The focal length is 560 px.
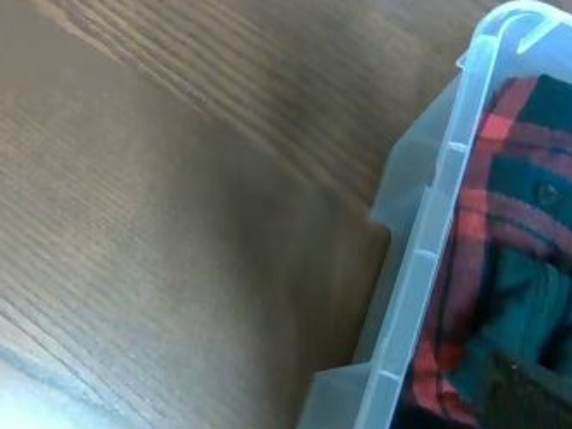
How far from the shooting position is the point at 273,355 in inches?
13.66

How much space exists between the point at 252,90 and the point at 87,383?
0.702ft

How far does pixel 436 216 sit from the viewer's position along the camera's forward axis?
0.805ft

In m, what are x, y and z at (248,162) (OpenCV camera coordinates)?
(-0.025, -0.034, 0.368)

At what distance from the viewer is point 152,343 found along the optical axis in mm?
329

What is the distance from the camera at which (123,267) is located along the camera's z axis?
13.10 inches

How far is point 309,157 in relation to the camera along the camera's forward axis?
38.0 cm

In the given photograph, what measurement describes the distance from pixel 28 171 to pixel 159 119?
0.09 metres

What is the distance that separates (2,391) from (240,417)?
13.8 cm

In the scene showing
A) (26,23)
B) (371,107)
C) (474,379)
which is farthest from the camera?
(371,107)

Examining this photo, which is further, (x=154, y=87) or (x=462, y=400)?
(x=154, y=87)

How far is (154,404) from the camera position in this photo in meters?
0.32

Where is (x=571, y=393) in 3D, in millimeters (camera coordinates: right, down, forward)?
(37, 24, 82)

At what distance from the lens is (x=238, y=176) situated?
36.4 centimetres

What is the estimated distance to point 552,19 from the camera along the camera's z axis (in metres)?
0.28

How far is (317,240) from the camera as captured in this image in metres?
0.37

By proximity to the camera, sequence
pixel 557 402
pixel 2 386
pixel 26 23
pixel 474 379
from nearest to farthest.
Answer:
pixel 557 402 < pixel 474 379 < pixel 2 386 < pixel 26 23

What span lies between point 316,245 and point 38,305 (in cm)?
17.6

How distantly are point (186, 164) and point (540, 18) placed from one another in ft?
0.68

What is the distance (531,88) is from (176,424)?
0.878 ft

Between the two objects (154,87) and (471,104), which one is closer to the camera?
(471,104)

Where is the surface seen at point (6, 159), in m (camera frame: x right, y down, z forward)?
(-0.175, -0.034, 0.326)
